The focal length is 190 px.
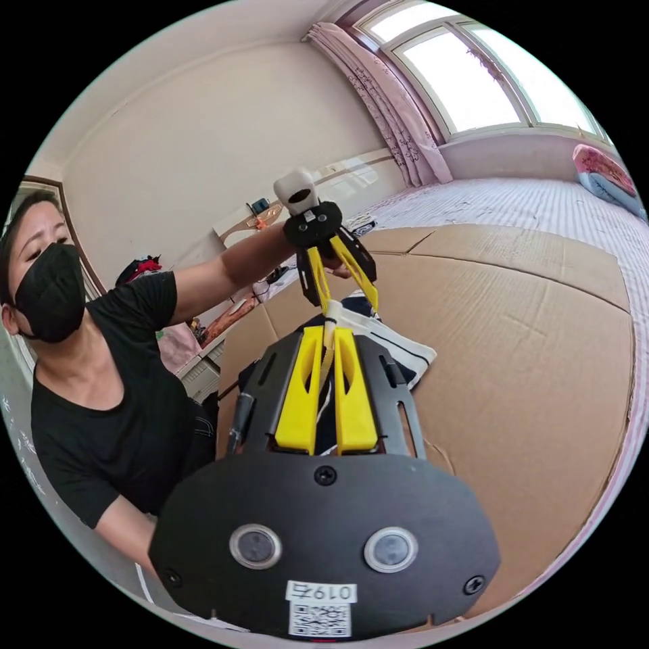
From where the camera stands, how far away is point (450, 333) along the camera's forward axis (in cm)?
34.6

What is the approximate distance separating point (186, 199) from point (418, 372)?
2600 mm

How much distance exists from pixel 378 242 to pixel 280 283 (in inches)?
30.24

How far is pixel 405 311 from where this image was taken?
0.468 m

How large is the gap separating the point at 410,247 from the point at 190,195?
234.4 centimetres

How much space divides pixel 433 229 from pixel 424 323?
2.240ft

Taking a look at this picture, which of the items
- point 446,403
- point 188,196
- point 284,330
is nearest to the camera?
point 446,403

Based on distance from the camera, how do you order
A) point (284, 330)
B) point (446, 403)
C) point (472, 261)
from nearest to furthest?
point (446, 403) < point (472, 261) < point (284, 330)

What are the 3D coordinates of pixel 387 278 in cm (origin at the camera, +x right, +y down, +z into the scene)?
(21.8, -17.7, 65.3)

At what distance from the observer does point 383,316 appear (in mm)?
501

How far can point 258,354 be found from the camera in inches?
27.85

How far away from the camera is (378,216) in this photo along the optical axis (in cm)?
167.9

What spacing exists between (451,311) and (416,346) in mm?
144

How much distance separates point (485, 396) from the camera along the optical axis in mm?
221

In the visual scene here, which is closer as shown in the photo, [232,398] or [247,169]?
[232,398]

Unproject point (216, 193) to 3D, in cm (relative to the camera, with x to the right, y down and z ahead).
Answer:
(-123.6, -150.3, 159.7)

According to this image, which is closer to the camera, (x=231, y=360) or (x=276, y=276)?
(x=231, y=360)

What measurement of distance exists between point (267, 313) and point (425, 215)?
1.295m

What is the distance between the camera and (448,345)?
0.328 m

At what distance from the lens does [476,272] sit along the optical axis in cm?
42.5

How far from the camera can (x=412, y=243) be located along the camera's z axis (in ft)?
2.550

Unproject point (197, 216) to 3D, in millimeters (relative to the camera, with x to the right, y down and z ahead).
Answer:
(-1432, -1224, 1601)
